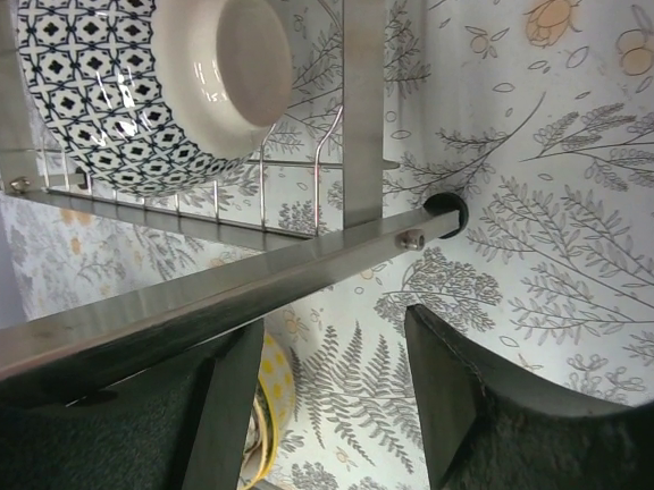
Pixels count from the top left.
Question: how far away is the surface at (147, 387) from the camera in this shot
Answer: 7.2 centimeters

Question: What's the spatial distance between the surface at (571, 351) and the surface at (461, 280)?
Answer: 6.0 centimeters

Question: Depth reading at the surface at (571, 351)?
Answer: 20.4 centimeters

